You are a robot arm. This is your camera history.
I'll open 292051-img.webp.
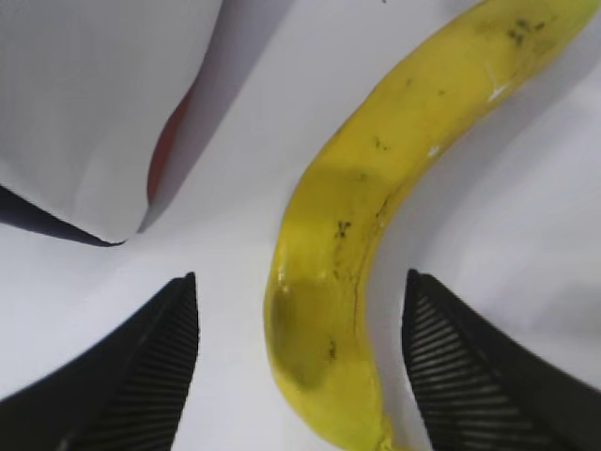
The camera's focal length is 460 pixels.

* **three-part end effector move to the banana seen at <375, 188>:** right 3 cm / up 2 cm / forward 3 cm
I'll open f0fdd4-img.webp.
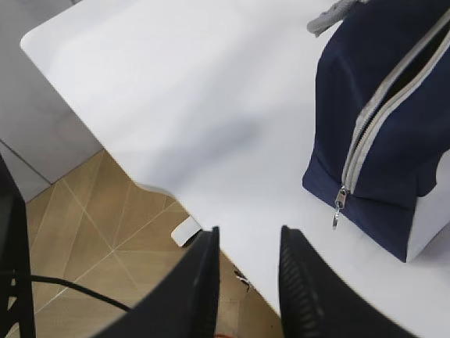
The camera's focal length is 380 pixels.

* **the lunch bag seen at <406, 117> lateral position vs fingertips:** right 11 cm
